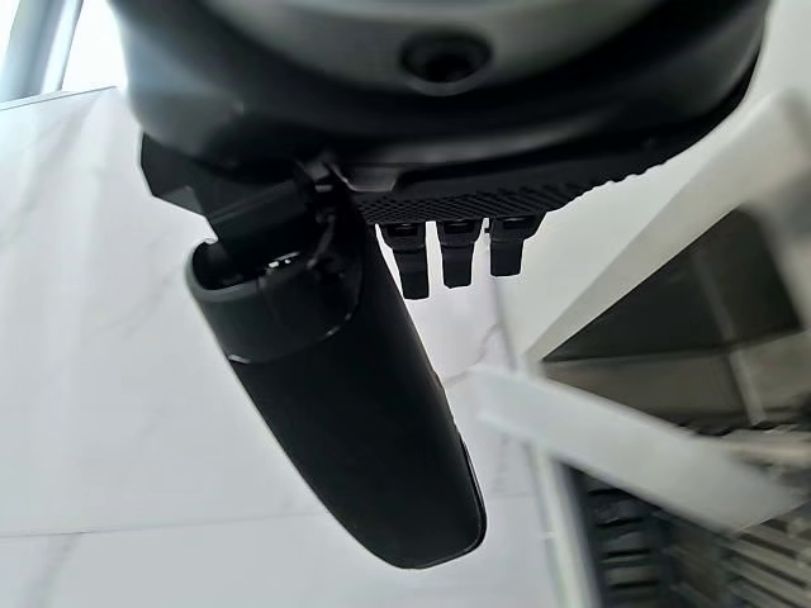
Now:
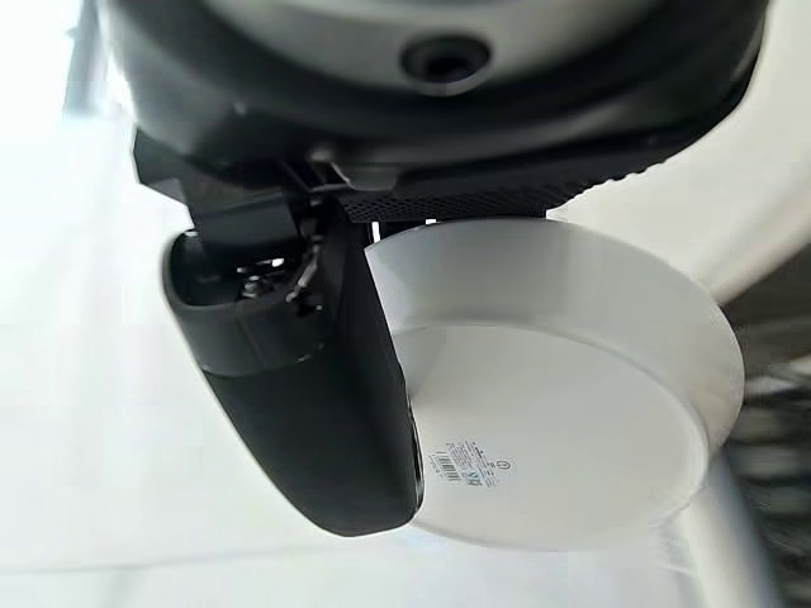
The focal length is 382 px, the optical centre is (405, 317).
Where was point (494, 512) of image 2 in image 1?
hidden
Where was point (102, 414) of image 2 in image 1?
[58, 398]
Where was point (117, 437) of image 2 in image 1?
[73, 420]
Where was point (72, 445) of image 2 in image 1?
[28, 425]
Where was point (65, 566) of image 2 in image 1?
[21, 536]
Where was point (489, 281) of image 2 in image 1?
hidden
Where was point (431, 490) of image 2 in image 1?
hidden
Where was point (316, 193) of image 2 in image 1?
on the gripper
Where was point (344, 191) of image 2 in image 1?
on the gripper
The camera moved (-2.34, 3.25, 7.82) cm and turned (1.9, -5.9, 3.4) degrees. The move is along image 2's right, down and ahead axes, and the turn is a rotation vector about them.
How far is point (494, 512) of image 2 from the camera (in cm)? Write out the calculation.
Same point in image 1: hidden, so can't triangulate
Depth ≈ 17.6 cm
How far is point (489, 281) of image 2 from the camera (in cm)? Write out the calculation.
Same point in image 1: hidden, so can't triangulate
Depth ≈ 11.3 cm
